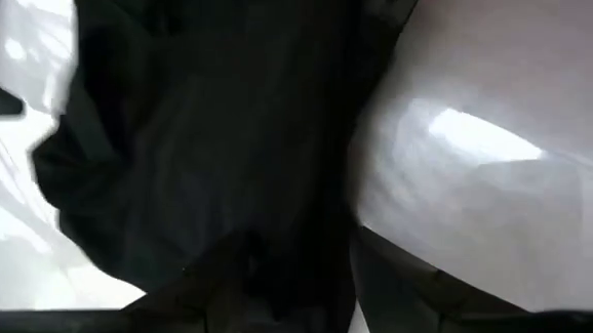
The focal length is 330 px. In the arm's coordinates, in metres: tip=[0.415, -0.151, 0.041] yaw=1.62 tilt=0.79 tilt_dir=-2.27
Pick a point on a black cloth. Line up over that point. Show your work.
Black cloth: at (190, 158)
Where the gripper would land: (341, 241)
Error right in the image ≈ -0.072 m
Error up in the image ≈ 0.042 m
Image right, in the arm's axes = (cos(yaw), sin(yaw)) = (cos(1.62), sin(1.62)) = (-0.049, 0.999)
Image up, in the arm's axes = (-sin(yaw), cos(yaw)) = (-0.999, -0.049)
Move = error right × image right + error up × image up = -0.072 × (-0.049, 0.999) + 0.042 × (-0.999, -0.049) = (-0.038, -0.074) m
Goal = tip + move = (0.415, -0.151) + (-0.038, -0.074) = (0.377, -0.225) m
Length of the move = √((-0.038)² + (-0.074)²) = 0.083 m
Lined up before moving (within 0.02 m)? 0.083 ≥ 0.02, so no
